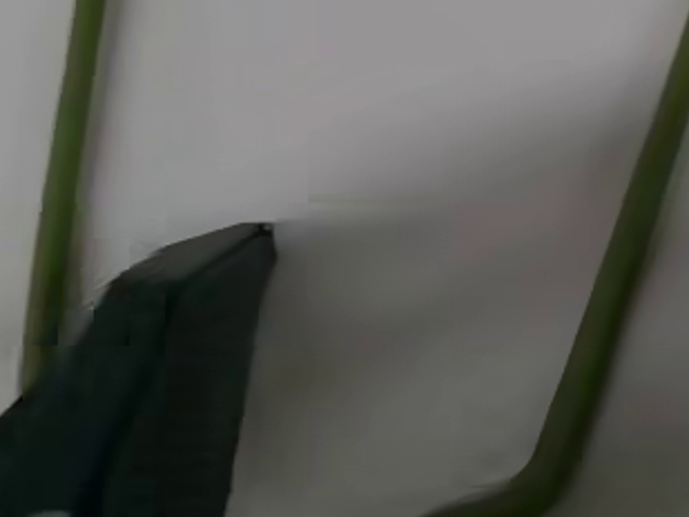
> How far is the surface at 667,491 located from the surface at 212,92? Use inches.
2.8 in or so.
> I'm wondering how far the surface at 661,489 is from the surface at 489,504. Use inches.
Just about 0.7 in.
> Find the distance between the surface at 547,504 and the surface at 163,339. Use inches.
Best guess: 1.8 in.
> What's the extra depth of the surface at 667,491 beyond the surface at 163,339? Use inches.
The surface at 667,491 is farther by 0.9 in.
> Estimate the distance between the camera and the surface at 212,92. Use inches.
I'd say 4.4 in.
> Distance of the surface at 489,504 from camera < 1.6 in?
No.
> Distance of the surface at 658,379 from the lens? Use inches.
Approximately 3.8 in.
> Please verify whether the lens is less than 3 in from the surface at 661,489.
No.
